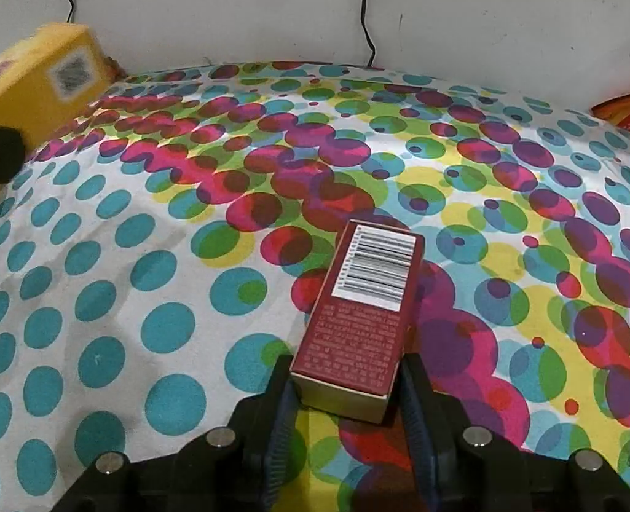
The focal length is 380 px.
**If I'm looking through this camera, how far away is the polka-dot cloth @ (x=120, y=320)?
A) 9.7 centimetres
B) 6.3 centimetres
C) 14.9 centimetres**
C) 14.9 centimetres

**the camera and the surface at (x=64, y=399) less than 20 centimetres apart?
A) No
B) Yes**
B) Yes

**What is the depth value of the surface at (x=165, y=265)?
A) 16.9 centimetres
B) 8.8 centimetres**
A) 16.9 centimetres

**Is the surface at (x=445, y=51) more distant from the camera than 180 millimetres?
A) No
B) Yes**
B) Yes

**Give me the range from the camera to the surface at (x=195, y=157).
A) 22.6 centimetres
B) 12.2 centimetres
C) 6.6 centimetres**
A) 22.6 centimetres

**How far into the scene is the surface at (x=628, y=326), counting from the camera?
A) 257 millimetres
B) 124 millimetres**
B) 124 millimetres

